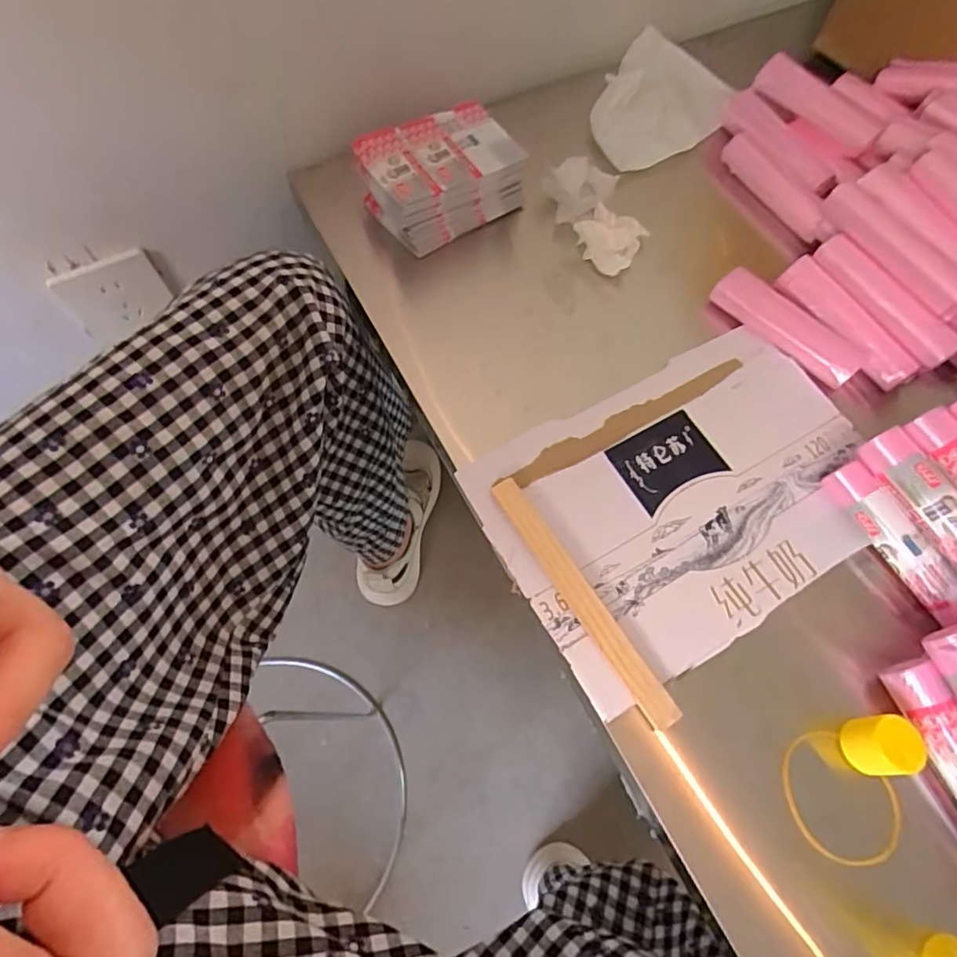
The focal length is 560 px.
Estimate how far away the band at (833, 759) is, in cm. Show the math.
Opposite edges: (834, 730), (834, 863)
Actual span: about 7.4 cm
Span in the image = 863 - 730 = 133 px
Depth = focal length * actual span / span in the image = 560 * 7.4 / 133 = 31.2 cm
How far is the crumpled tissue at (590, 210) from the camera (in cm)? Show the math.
Opposite edges: (555, 166), (630, 266)
Actual span: about 10.5 cm
Span in the image = sqrt((630 - 555)^2 + (266 - 166)^2) = 125 px
Depth = focal length * actual span / span in the image = 560 * 10.5 / 125 = 47.0 cm
